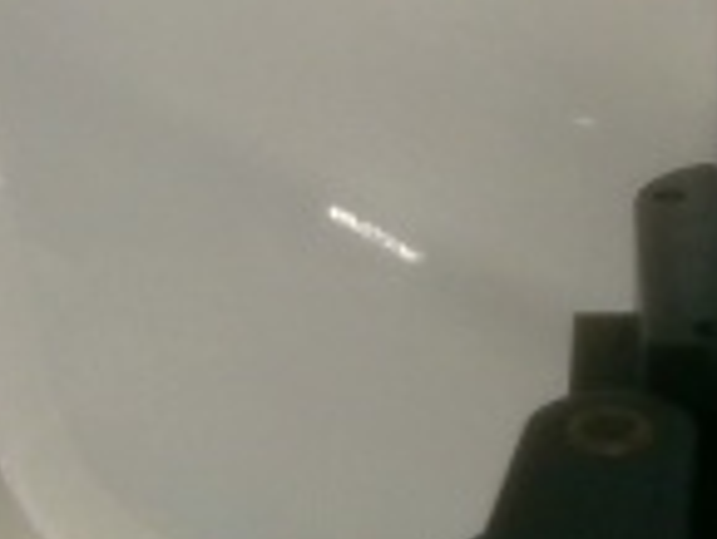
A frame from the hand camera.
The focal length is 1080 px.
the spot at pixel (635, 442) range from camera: 2.7in
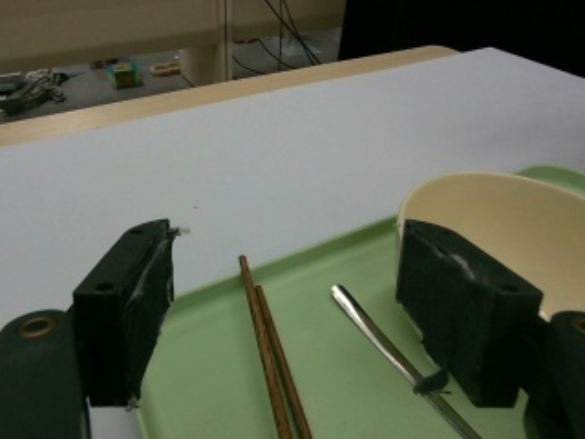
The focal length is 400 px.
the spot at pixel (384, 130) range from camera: 16.3in
